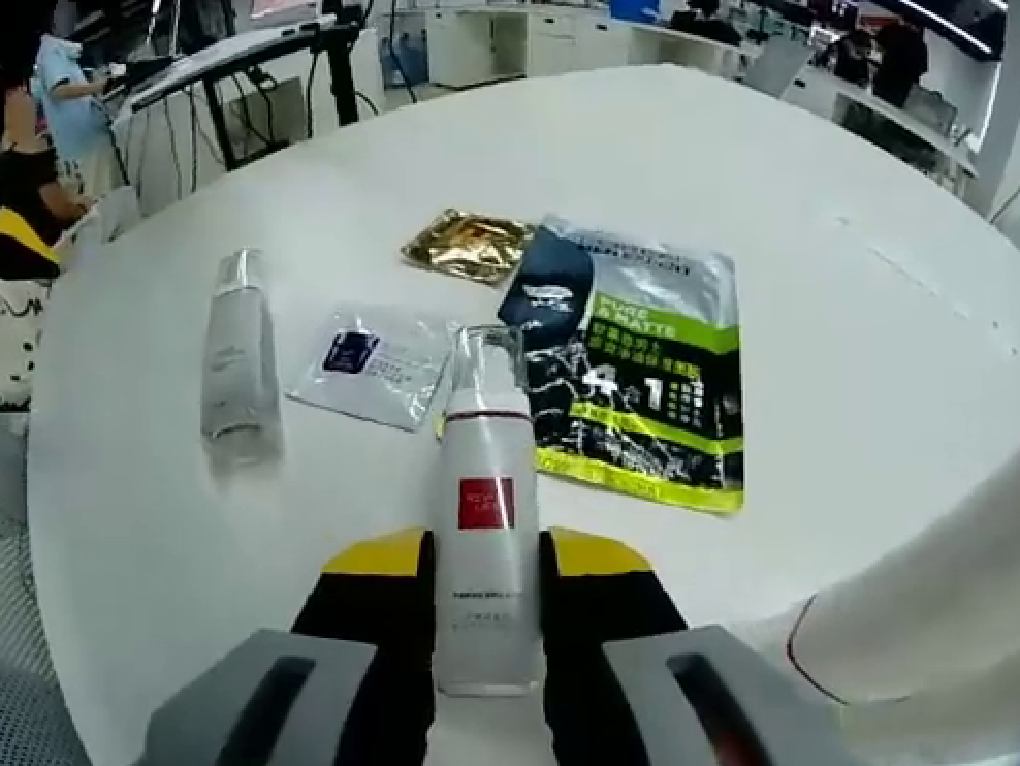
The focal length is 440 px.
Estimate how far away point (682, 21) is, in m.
1.823
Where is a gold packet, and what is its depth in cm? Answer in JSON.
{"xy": [471, 246], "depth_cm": 24.9}
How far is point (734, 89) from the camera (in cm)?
65.3
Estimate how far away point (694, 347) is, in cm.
18.7
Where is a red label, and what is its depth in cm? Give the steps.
Pixel: (486, 506)
Edge pixels: (459, 503), (513, 503)
Size in the image = 513 - 459 = 54 px
Actual size ~ 1.4 cm
Distance = focal length * actual size / size in the image = 440 * 1.4 / 54 = 11.4 cm
